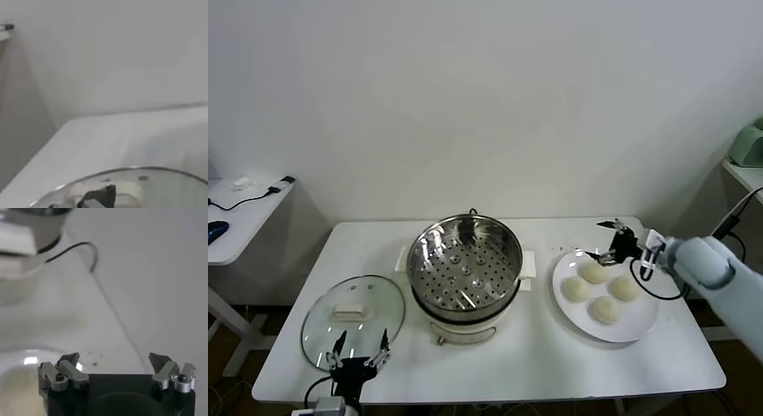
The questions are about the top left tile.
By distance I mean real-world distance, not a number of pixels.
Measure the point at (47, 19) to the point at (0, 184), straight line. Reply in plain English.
Looks like 48.1 cm.
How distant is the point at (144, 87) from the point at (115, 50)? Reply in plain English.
10.0 cm or so.
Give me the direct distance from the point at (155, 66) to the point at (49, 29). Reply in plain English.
approx 24.2 cm
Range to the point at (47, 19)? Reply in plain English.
It's roughly 73.4 cm from the lens.
